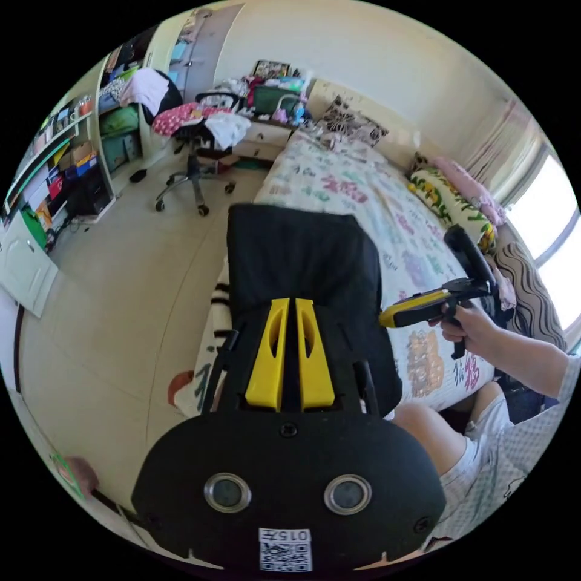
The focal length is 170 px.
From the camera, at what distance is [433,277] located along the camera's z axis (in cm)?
42.2

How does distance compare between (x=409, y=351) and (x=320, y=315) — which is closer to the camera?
(x=320, y=315)

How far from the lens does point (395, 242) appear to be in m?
0.43

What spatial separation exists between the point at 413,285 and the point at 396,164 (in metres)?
1.80

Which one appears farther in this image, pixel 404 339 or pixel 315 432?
pixel 404 339

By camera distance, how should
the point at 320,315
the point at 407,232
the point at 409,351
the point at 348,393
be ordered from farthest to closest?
the point at 407,232 → the point at 409,351 → the point at 320,315 → the point at 348,393

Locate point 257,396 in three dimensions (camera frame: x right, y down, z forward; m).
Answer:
(-0.015, 0.041, 0.061)

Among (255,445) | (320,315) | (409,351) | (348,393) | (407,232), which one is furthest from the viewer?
(407,232)

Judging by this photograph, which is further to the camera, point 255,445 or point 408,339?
point 408,339

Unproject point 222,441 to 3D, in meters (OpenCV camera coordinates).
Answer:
(-0.023, 0.047, 0.040)

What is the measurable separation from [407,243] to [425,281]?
0.14 m

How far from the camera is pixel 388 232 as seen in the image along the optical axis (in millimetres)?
446

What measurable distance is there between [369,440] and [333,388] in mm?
27

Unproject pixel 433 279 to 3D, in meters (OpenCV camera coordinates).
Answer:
(0.429, -0.048, 0.416)

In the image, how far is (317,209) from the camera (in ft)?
1.27

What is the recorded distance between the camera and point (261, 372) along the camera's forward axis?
2.77 inches

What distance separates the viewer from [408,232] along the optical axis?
50.5 centimetres

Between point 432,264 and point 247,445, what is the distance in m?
0.67

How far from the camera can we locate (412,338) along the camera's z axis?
0.28 metres

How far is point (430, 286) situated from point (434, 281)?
0.158ft

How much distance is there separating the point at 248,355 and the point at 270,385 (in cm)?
2.0

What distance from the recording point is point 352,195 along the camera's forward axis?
19.53 inches

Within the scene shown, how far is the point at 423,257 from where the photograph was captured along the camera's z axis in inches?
18.10
